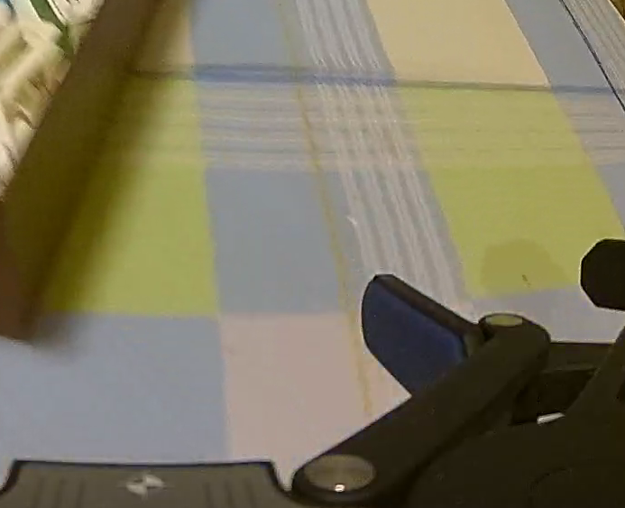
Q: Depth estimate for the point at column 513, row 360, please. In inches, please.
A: 3.6 inches.
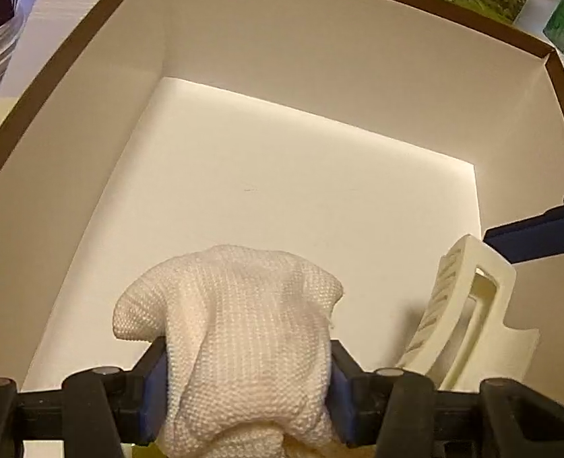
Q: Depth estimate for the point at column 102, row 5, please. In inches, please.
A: 7.9 inches.
